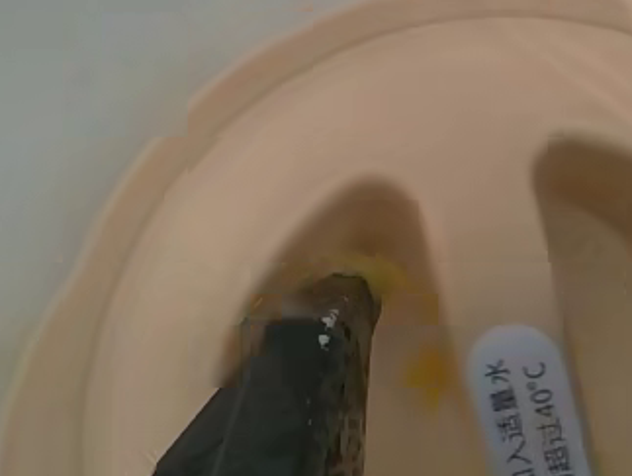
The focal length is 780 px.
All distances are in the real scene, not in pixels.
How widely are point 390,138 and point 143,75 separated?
0.160 ft

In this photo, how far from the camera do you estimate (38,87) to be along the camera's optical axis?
0.449 ft

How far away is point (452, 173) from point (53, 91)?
72mm

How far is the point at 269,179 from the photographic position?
0.370 ft

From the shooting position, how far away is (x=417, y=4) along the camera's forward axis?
0.126 m

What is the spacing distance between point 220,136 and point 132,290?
2.7cm

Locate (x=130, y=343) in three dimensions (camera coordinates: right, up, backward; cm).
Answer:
(-2.6, -1.5, -11.3)

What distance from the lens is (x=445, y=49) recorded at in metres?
0.116

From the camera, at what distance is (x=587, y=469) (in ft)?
0.271

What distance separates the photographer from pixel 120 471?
0.356 feet

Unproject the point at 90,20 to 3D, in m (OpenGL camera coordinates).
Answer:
(-0.039, 0.038, -0.140)

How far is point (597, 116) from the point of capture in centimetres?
11.0

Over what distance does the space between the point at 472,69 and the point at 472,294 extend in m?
0.038

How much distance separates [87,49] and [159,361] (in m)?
0.060

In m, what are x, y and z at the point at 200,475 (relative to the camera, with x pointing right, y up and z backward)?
(-0.010, -0.020, -0.067)

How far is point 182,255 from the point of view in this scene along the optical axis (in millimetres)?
113

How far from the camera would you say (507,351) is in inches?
3.58
